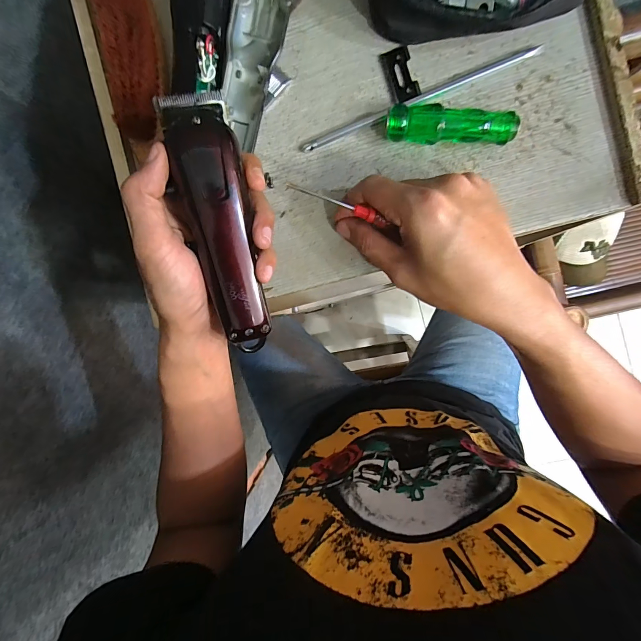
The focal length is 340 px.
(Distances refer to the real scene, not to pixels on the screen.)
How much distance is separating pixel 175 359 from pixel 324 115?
0.755 ft

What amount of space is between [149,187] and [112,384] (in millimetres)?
427

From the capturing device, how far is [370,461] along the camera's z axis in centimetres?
31.4

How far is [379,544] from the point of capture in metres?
0.23

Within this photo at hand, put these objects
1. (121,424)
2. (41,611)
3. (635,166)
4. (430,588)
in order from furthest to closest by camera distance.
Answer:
(121,424), (41,611), (635,166), (430,588)

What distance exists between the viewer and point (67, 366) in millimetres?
454

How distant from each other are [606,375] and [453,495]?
0.15 metres

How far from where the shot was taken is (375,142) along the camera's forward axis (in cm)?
27.4

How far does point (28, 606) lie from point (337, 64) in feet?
1.93

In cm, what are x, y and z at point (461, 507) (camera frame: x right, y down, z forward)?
(10.3, 13.6, 24.5)

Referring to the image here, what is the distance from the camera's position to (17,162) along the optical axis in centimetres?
46.1

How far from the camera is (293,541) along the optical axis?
241mm

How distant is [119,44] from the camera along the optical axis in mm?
252

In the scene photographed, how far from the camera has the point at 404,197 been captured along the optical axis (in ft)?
0.68

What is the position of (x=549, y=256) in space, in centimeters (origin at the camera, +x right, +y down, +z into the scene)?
(47.5, -13.3, 69.8)

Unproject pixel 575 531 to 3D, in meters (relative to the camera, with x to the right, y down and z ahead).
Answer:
(0.164, 0.135, 0.216)

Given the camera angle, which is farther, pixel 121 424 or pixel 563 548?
pixel 121 424

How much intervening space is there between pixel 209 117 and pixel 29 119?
0.46m

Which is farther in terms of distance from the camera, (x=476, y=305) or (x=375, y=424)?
(x=375, y=424)

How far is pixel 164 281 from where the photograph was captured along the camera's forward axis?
0.21 meters

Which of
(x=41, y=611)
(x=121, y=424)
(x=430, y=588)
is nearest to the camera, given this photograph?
(x=430, y=588)

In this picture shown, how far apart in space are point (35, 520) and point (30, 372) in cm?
16.3

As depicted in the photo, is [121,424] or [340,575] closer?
[340,575]
